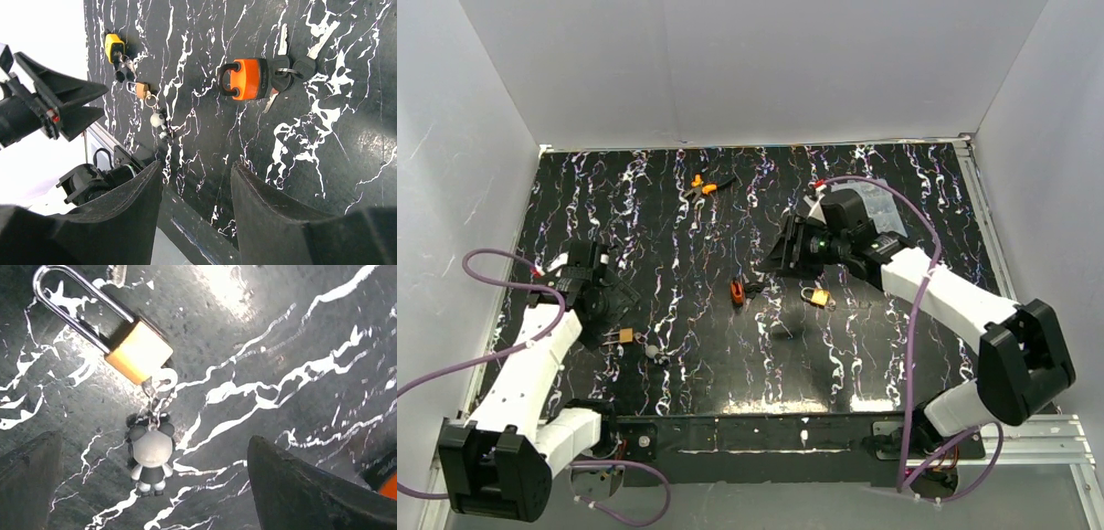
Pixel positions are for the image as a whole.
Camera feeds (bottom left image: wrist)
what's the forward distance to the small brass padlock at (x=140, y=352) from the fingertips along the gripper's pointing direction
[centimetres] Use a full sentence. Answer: Along the gripper's pointing direction, the small brass padlock at (x=140, y=352) lies ahead of the fingertips by 6.5 centimetres.
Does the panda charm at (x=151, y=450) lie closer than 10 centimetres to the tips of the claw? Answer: yes
